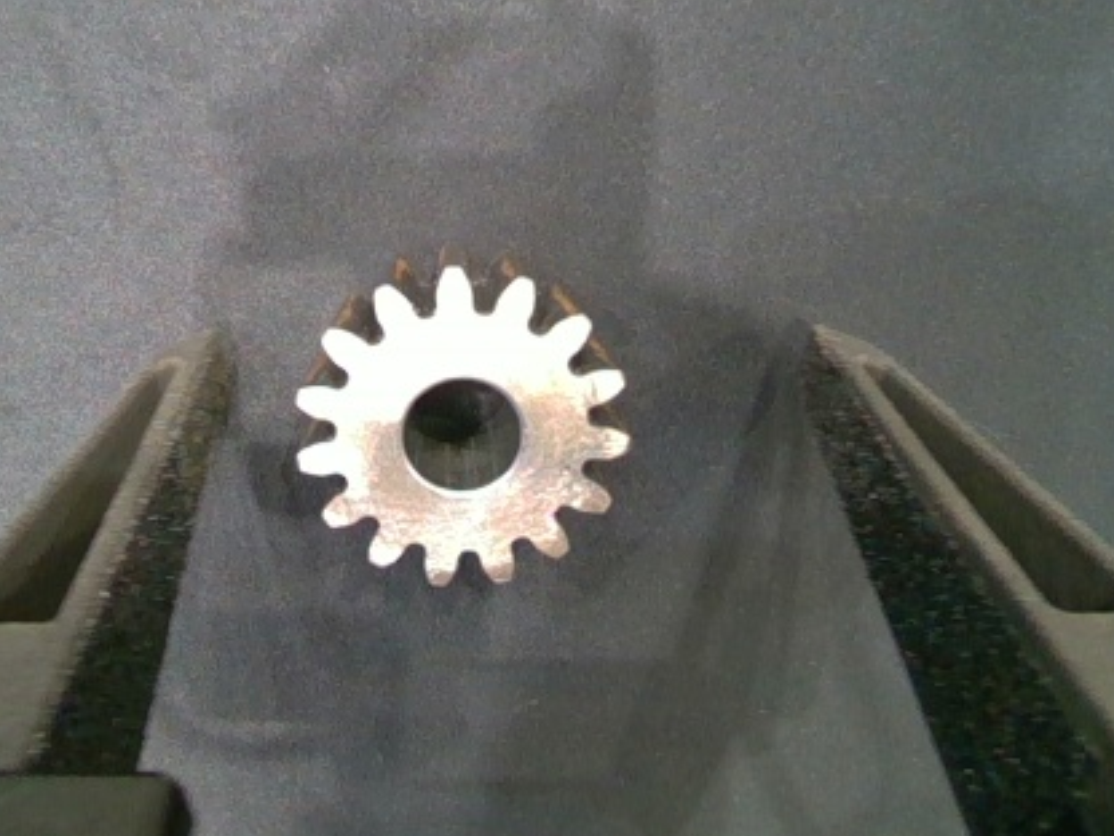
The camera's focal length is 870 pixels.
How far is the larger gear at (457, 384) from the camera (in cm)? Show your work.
True span ~ 3.6 cm
Edge pixels: (447, 266), (471, 549)
Span in pixels = sqrt((471 - 447)**2 + (549 - 266)**2) = 284 px
Depth = focal length * true span / span in pixels = 870 * 3.6 / 284 = 11.0 cm
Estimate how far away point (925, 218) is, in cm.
12.5
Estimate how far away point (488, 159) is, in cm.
12.3
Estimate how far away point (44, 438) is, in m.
0.14
